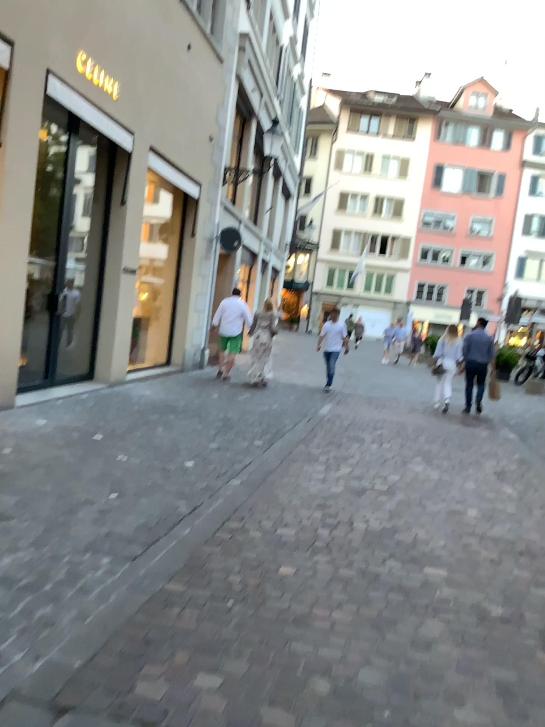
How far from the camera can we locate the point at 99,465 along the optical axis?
4352 mm

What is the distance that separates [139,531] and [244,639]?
4.01 feet

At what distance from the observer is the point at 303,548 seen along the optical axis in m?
3.60

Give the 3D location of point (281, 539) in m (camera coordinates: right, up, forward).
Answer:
(0.06, -1.12, 3.68)

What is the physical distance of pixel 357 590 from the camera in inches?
122

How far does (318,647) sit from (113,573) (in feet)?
3.59

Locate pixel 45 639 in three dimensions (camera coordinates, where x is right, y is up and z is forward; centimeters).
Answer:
(-89, -112, 239)

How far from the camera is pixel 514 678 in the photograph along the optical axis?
2430 mm

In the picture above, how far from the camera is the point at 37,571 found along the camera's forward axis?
2.94m

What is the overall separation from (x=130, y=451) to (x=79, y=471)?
1.91 feet

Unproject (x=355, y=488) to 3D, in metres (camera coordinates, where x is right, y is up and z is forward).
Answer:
(0.65, -1.03, 4.70)

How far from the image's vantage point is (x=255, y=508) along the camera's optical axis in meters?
4.10

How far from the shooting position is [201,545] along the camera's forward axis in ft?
11.4

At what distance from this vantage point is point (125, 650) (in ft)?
7.74

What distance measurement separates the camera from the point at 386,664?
2.45 metres
